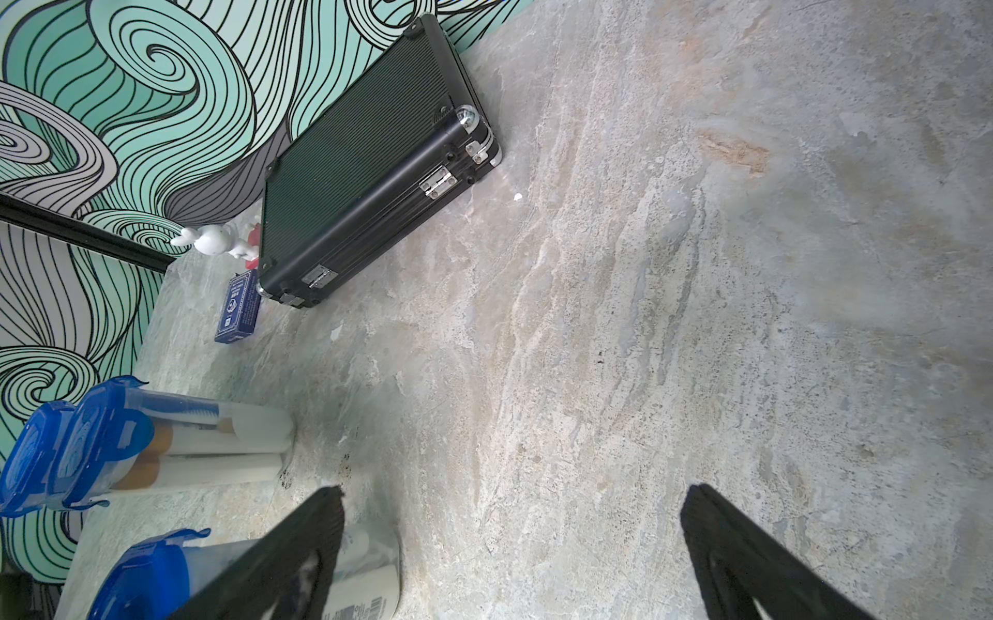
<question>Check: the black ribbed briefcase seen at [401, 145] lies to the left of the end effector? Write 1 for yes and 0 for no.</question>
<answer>1</answer>
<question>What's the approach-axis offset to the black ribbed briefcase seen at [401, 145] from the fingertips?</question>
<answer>The black ribbed briefcase seen at [401, 145] lies ahead of the gripper tips, along the gripper axis, by 0.301 m.</answer>
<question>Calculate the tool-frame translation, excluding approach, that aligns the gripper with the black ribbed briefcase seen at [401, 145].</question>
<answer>The in-plane displacement from the gripper axis to the black ribbed briefcase seen at [401, 145] amounts to 0.103 m left and 0.068 m up.</answer>
